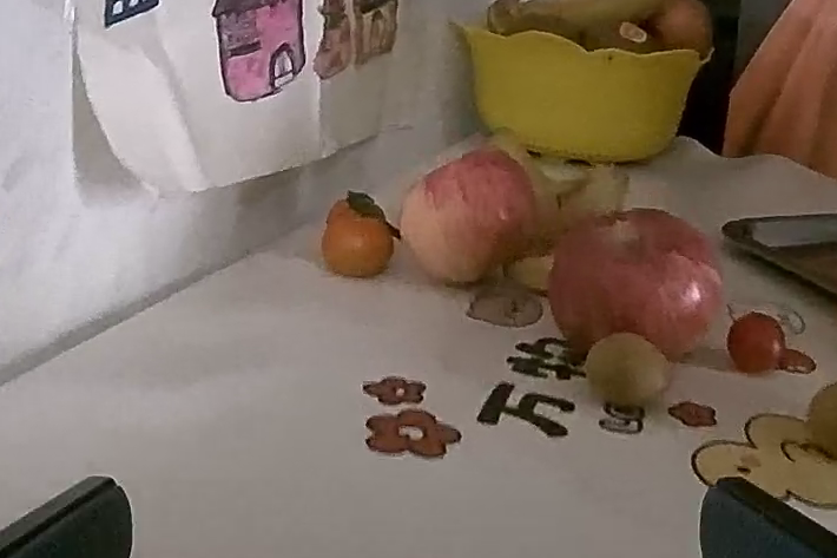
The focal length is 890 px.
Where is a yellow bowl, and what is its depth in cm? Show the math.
Position in the image: (566, 100)
Endpoints: (475, 84), (684, 113)
Span in pixels = sqrt((684 - 475)^2 + (113 - 84)^2) = 211 px
Actual span ≈ 17.1 cm
Distance = focal length * actual span / span in pixels = 890 * 17.1 / 211 = 72.1 cm
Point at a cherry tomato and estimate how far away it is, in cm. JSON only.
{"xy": [756, 341], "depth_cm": 34.4}
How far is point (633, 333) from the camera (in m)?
0.314
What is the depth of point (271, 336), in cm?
34.8
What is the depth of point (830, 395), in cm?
28.2
